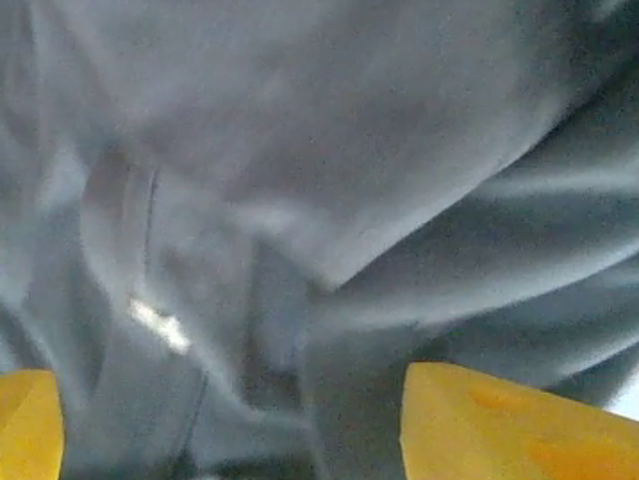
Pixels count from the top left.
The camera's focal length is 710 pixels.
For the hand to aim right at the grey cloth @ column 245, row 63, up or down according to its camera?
Up.
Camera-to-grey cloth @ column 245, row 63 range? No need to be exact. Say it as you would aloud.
One hundred forty-seven millimetres.
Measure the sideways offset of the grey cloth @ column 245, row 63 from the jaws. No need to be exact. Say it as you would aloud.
Four millimetres to the right.
